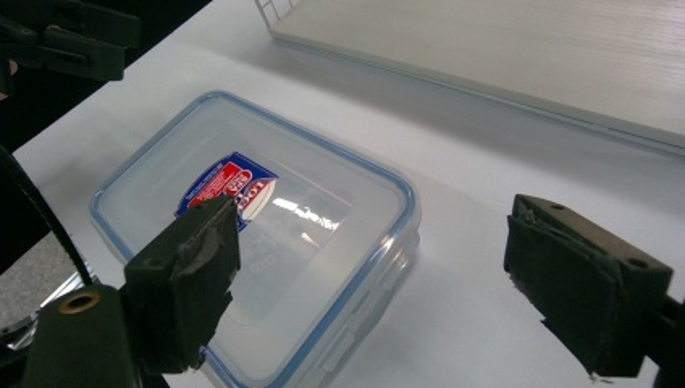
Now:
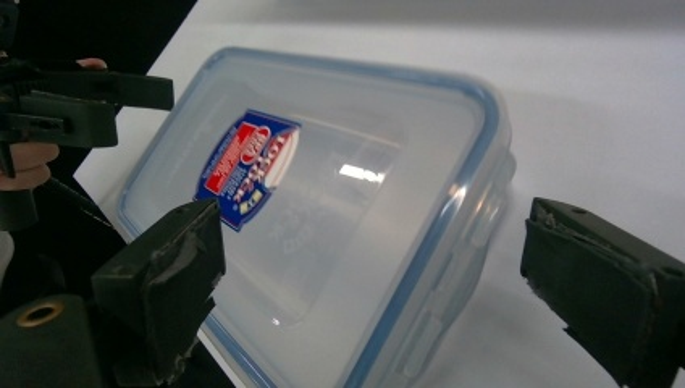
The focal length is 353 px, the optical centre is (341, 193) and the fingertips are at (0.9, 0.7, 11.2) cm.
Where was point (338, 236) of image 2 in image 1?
[293, 266]
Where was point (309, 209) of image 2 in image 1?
[275, 242]
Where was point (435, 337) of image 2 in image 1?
[348, 347]
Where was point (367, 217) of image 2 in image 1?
[318, 255]
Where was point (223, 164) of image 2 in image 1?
[207, 191]
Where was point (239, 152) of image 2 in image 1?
[223, 186]
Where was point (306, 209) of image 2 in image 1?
[272, 242]
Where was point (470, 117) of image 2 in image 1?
[397, 201]
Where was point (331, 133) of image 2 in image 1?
[300, 189]
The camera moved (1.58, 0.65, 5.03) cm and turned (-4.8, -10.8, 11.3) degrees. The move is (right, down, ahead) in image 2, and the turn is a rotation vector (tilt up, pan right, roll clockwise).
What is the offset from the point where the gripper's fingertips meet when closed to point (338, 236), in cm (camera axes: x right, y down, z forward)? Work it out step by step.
In image 1: (293, 266)
Lens distortion: small
Without the rotation = (293, 266) rotated by (4.8, 10.8, -11.3) degrees = (372, 237)
Disparity in x = 372 - 338 = 34 px
Pixels from centre = 372 - 341 = 31 px
Depth = (focal length * move right - pixels from centre * move ahead) / disparity = (353 * 1.58 - 31 * 5.03) / 34 = (557.74 - 155.93) / 34 = 401.81 / 34 = 11.8 cm
Right of the camera = (x - centre x) * depth / focal length = (338 - 341) * 11.8 / 353 = -0.1 cm
Down from the camera = (y - centre y) * depth / focal length = (236 - 193) * 11.8 / 353 = 1.4 cm
From the fingertips = (right, down, depth) - fingertips = (-0.1, 1.4, 11.8) - (0.9, 0.7, 11.2) = (-1.0, 0.7, 0.6) cm
Would closing now pinch that exact spot? yes
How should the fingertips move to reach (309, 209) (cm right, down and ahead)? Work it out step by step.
In image 1: (275, 242)
Lens distortion: small
Without the rotation = (275, 242) rotated by (4.8, 10.8, -11.3) degrees = (350, 217)
Disparity in x = 350 - 309 = 41 px
Pixels from centre = 350 - 341 = 9 px
Depth = (focal length * move right - pixels from centre * move ahead) / disparity = (353 * 1.58 - 9 * 5.03) / 41 = (557.74 - 45.27) / 41 = 512.47 / 41 = 12.5 cm
Right of the camera = (x - centre x) * depth / focal length = (309 - 341) * 12.5 / 353 = -1.1 cm
Down from the camera = (y - centre y) * depth / focal length = (209 - 193) * 12.5 / 353 = 0.6 cm
From the fingertips = (right, down, depth) - fingertips = (-1.1, 0.6, 12.5) - (0.9, 0.7, 11.2) = (-2.0, -0.1, 1.3) cm
Would closing now pinch that exact spot? maybe
